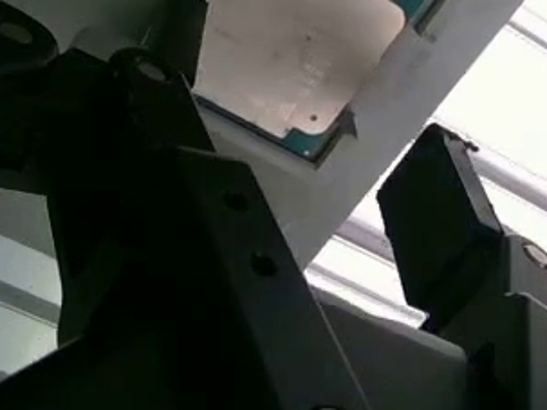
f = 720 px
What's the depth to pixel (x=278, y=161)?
7.1 inches

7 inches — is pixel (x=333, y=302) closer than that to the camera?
yes

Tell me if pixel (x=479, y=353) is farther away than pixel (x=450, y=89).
no

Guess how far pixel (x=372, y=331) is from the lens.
3.5 inches

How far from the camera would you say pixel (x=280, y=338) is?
2.8 inches

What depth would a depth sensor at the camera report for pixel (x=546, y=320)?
3.9 inches

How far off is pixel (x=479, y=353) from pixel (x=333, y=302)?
0.9 inches

